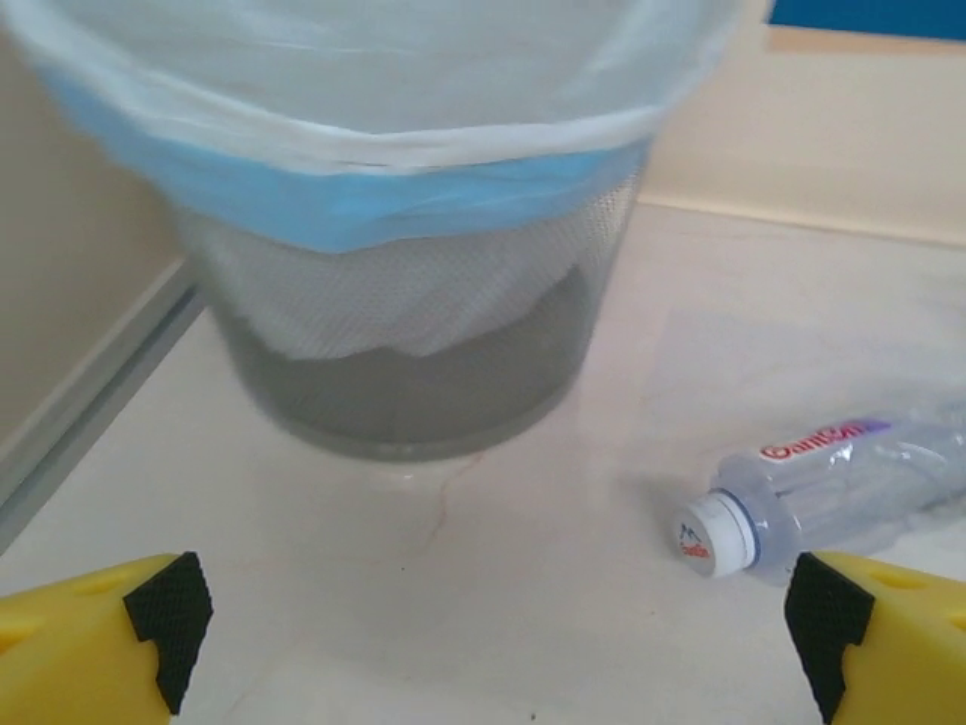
Robot, how far are your fingertips from the bottle at (842,487)?
(1) 10.7 centimetres (2) 20.6 centimetres (3) 5.5 centimetres
2

